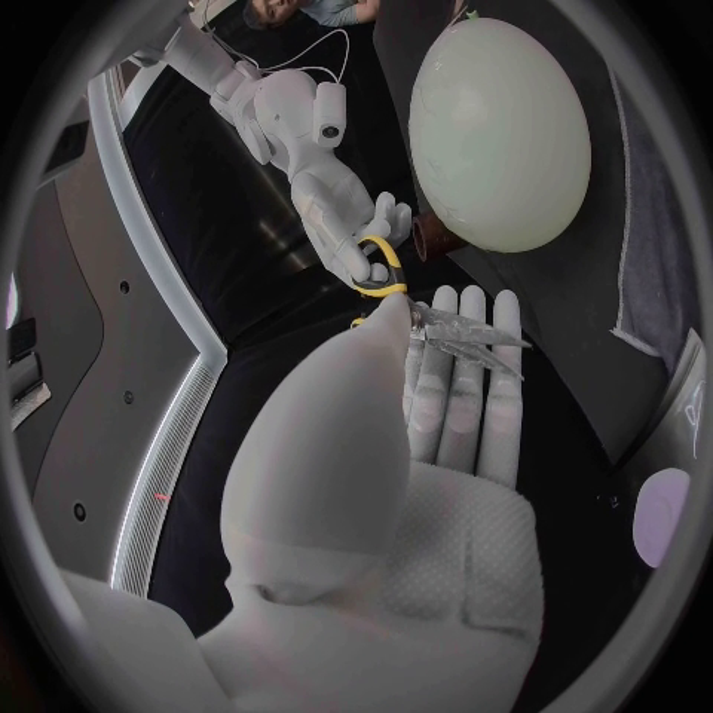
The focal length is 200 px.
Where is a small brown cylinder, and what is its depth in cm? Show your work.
Position in the image: (431, 238)
Opposite edges: (427, 211), (444, 252)
Span in pixels = √((444 - 427)² + (252 - 211)²) = 44 px
True span ≈ 7.6 cm
Depth = focal length · true span / span in pixels = 200 · 7.6 / 44 = 34.5 cm
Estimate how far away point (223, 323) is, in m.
1.46
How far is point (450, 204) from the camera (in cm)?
12.8
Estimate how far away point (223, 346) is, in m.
1.53
